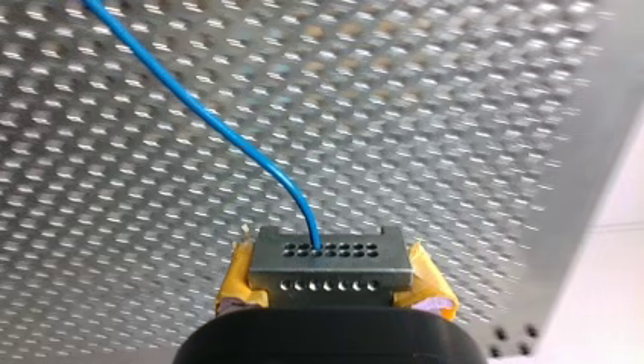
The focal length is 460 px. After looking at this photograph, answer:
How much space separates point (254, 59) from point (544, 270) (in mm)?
295

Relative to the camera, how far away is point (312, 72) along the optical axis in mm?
267

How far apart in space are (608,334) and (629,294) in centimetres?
6.5

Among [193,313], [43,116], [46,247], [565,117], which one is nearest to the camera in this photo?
[43,116]

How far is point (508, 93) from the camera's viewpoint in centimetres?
28.2

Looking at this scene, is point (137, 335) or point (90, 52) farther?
point (137, 335)

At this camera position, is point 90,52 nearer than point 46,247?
Yes

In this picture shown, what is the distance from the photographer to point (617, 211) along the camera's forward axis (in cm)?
35.4

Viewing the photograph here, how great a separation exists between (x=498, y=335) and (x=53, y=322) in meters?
0.400

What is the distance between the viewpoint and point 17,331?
1.273ft

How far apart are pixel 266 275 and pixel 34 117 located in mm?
225

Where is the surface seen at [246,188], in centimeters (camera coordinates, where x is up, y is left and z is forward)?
(0.4, 5.3, 31.5)

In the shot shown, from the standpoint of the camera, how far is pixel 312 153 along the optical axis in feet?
0.993

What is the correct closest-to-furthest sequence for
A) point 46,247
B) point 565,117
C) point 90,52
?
1. point 90,52
2. point 565,117
3. point 46,247

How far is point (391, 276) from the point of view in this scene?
0.411 feet

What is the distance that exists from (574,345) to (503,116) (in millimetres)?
309

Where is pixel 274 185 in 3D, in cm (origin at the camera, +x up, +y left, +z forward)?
(0.6, 3.4, 31.5)

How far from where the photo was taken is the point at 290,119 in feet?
0.928

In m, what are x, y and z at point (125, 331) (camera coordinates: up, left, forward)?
(-0.119, 0.173, 0.401)

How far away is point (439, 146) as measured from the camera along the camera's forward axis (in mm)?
304

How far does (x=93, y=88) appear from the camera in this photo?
0.867ft

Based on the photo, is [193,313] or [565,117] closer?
[565,117]

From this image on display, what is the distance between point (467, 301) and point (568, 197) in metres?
0.126
